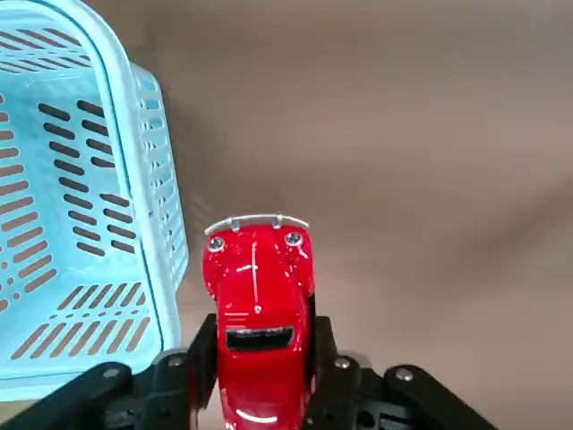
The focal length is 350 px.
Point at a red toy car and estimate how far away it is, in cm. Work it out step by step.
Location: (257, 257)
Endpoints: (217, 323), (311, 321)
Span in pixels = √((311 - 217)² + (323 - 321)²) = 94 px
True span ≈ 3.5 cm
Distance from the camera = focal length × true span / span in pixels = 350 × 3.5 / 94 = 13.0 cm
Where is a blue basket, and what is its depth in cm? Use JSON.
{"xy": [94, 254], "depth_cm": 46.3}
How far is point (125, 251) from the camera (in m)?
0.461
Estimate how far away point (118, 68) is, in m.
0.227
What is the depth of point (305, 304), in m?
0.135
